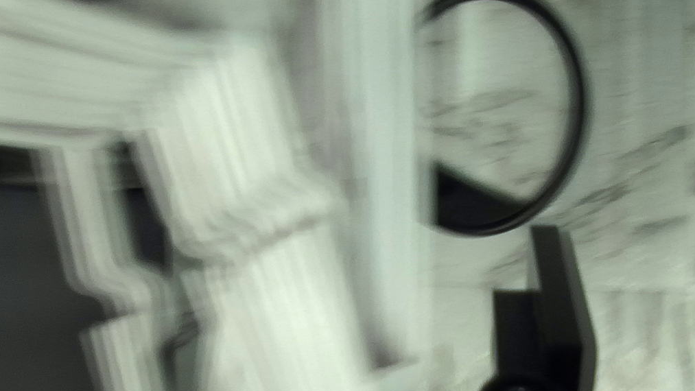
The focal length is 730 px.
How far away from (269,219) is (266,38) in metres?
0.06

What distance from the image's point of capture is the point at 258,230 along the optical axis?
0.25 m

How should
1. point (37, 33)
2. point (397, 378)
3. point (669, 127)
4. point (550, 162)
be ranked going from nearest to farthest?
point (37, 33), point (397, 378), point (669, 127), point (550, 162)

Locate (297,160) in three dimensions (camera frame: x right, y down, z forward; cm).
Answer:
(-1.6, -1.1, 26.1)

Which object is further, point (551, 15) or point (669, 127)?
point (551, 15)

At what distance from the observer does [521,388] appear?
0.10 m

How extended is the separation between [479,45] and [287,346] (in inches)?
10.97

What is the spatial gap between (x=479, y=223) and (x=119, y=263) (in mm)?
255

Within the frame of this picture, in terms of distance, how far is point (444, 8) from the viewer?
491mm

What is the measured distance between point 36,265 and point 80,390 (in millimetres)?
125

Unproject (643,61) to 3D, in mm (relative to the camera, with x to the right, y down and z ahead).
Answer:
(160, -74, 398)

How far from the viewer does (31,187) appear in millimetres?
749

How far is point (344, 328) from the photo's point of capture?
26.4 cm

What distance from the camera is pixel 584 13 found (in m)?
0.42

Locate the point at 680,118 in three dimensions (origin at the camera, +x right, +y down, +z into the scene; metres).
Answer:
(0.175, -0.042, 0.383)

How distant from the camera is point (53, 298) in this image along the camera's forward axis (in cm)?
74.8

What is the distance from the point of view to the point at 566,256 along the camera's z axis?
13.0 centimetres

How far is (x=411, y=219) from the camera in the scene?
0.915 ft

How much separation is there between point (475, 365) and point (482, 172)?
4.83 inches

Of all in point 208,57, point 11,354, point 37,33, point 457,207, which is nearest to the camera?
point 37,33

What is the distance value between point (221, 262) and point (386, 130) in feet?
0.24

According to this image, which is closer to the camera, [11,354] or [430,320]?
[430,320]

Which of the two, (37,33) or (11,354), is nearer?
(37,33)
